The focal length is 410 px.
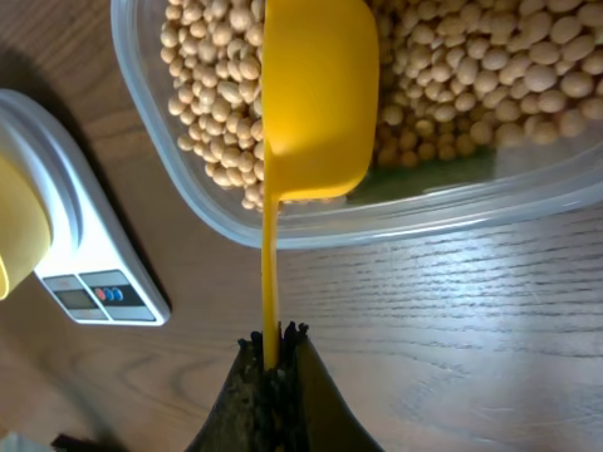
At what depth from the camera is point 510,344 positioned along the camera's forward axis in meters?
0.21

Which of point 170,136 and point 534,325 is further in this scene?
point 534,325

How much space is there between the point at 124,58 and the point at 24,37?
195 millimetres

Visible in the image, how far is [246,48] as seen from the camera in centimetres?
14.1

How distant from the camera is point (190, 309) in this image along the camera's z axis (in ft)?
1.07

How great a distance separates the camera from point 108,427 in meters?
0.54

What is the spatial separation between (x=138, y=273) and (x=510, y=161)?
0.893 ft

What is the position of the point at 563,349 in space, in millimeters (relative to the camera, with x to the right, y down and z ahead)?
(123, 58, 203)

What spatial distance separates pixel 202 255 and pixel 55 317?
11.59 inches

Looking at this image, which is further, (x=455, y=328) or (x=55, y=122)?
(x=55, y=122)

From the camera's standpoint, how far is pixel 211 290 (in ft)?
0.99

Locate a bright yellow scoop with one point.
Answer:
(319,102)

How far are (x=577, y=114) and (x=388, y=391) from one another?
0.21m

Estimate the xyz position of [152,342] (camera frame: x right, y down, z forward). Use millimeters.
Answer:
(-143, 111, 378)

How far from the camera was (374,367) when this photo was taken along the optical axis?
262 mm

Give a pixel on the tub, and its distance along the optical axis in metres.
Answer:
(417, 226), 0.127 metres

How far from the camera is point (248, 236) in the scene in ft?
0.52

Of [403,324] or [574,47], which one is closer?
[574,47]

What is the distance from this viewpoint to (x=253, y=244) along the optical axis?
0.514 ft
